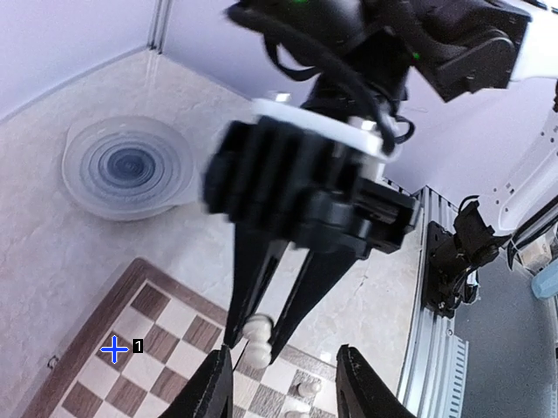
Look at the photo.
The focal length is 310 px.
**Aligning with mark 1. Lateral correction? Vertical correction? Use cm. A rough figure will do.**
Move 15 cm to the left and 13 cm down.

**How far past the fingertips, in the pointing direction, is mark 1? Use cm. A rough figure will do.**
That'd be 9 cm.

